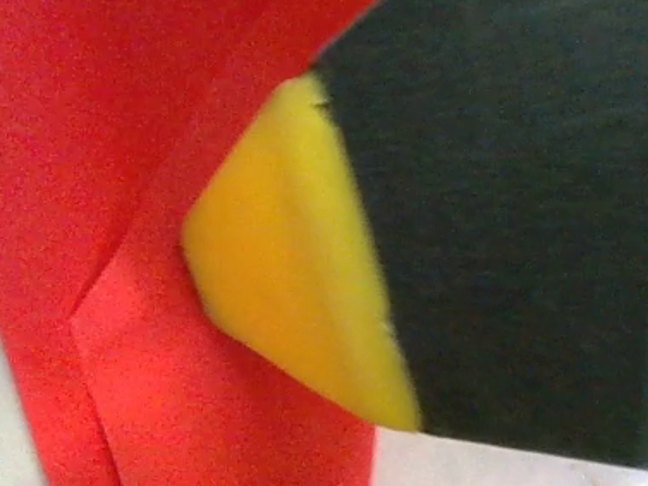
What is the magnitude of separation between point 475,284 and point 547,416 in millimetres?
14

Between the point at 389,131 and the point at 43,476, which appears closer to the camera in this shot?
the point at 389,131

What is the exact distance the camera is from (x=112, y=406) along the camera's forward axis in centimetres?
8.7

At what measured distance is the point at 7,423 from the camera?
0.082 meters

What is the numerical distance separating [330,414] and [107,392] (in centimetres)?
3.4

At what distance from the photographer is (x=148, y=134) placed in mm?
91

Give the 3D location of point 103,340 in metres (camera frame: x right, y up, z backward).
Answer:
(-0.028, -0.013, -0.087)

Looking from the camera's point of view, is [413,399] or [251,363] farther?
[251,363]

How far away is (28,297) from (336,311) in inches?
1.66

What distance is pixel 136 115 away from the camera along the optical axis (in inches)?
3.56

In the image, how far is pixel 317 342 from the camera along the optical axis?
6.8 cm

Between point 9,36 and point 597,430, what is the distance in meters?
0.078

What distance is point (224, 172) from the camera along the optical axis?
0.239ft

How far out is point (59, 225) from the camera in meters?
0.085

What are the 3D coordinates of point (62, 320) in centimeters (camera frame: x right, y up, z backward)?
(-3.2, -1.0, -8.5)

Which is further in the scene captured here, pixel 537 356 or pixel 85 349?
pixel 85 349

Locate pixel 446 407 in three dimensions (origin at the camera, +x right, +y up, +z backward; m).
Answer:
(0.011, -0.015, -0.061)

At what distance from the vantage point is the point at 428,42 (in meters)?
0.055

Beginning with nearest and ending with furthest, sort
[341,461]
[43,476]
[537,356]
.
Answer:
[537,356], [43,476], [341,461]

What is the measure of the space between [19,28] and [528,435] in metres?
0.074

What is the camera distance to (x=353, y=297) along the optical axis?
6.1 centimetres

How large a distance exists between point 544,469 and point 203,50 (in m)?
0.098

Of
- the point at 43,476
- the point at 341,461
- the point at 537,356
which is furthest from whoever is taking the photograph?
the point at 341,461
